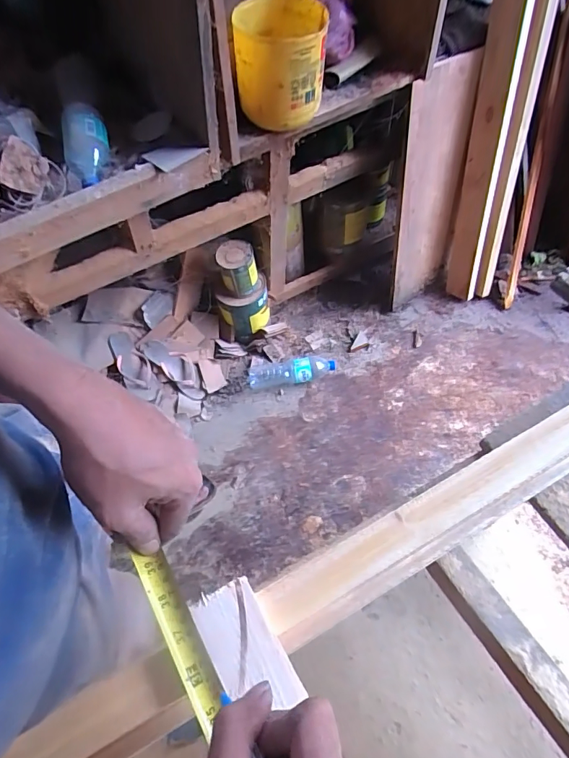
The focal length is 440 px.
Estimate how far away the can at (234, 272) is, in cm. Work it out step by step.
Endpoints: (237, 239), (237, 298)
Real size ≈ 17.4 cm
Size in pixels = 298 − 239 = 59 px
Depth = focal length × real size ÷ size in pixels = 440 × 17.4 ÷ 59 = 129.8 cm
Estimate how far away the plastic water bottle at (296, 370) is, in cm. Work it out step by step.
Endpoints: (247, 376), (335, 367)
Real size ≈ 28.7 cm
Size in pixels = √((335 − 247)² + (376 − 367)²) = 88 px
Depth = focal length × real size ÷ size in pixels = 440 × 28.7 ÷ 88 = 143.5 cm
